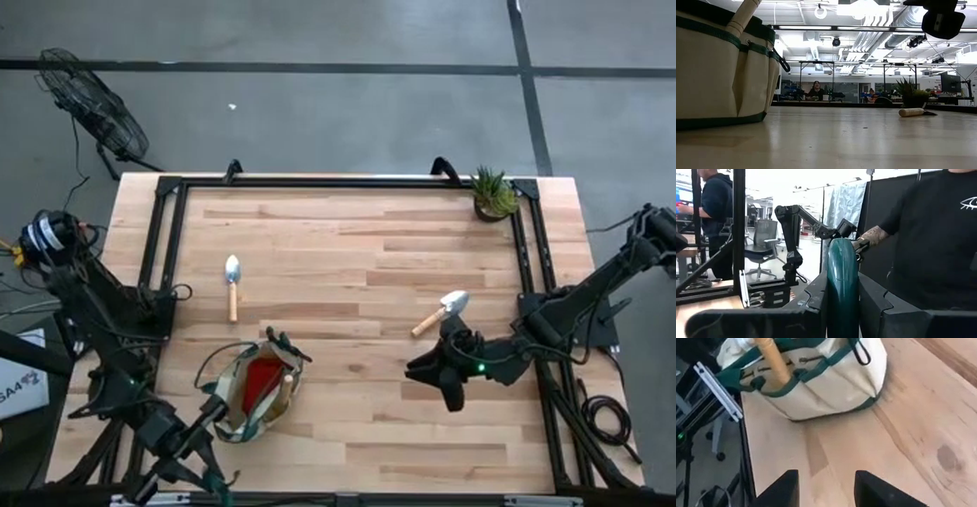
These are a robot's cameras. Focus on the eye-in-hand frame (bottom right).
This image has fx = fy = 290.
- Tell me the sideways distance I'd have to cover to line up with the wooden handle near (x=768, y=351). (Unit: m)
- left 0.048 metres
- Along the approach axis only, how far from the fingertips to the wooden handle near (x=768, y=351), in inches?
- 8.7 inches
